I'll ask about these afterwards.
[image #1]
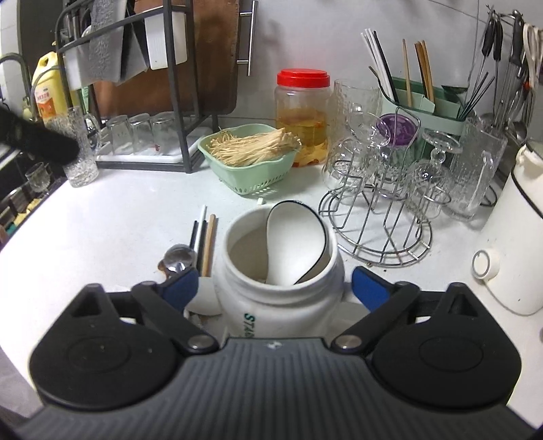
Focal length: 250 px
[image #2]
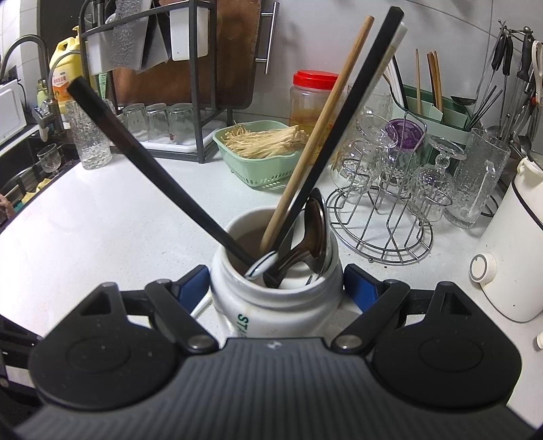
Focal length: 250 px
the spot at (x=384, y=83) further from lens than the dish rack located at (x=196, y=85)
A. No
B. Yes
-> B. Yes
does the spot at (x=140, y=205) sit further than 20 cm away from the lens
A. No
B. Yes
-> B. Yes
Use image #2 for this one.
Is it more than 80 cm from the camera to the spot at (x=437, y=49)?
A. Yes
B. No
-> B. No
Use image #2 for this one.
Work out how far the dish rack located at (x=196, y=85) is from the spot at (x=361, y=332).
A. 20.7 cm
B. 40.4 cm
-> B. 40.4 cm
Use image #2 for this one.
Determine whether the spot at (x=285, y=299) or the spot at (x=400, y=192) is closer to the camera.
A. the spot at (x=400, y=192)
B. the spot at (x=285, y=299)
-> B. the spot at (x=285, y=299)
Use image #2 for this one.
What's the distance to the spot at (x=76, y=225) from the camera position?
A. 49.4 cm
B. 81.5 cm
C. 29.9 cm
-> C. 29.9 cm
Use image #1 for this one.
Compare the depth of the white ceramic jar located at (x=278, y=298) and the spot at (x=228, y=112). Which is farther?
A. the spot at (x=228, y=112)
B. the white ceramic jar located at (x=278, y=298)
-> A. the spot at (x=228, y=112)
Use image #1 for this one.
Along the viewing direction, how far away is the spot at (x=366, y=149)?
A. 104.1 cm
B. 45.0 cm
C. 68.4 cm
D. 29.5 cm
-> D. 29.5 cm
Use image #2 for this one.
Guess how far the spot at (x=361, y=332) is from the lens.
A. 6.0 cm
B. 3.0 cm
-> A. 6.0 cm
